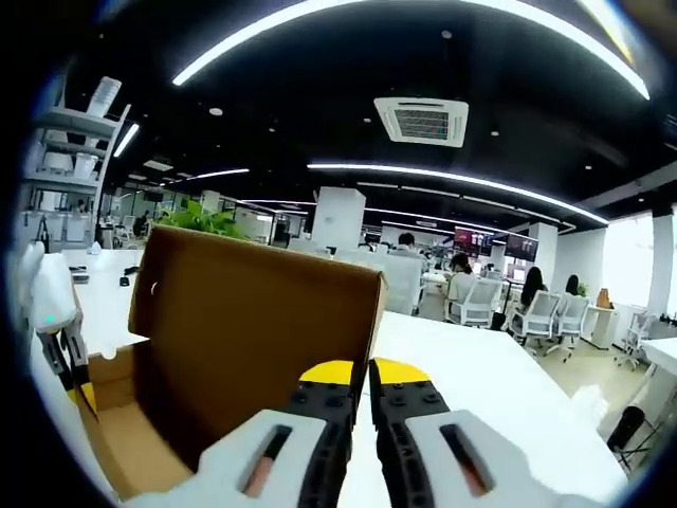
In this image, the depth of the point at (373,217) is roughly 5.09 meters.
The distance between the camera and the point at (496,135) comes out to 2.04 meters.
The point at (371,261) lies at roughly 1.12 meters from the camera.
Straight-line distance, the point at (239,88) to the point at (520,230): 6.58 meters.
The distance between the camera and the point at (239,88) comes out to 1.84 meters.
Of the point at (546,297) and the point at (464,180), nearest the camera position is the point at (546,297).
The point at (373,217) and the point at (546,297) sit about 3.96 meters from each other.
The point at (520,230) sits 4.71 meters from the camera.
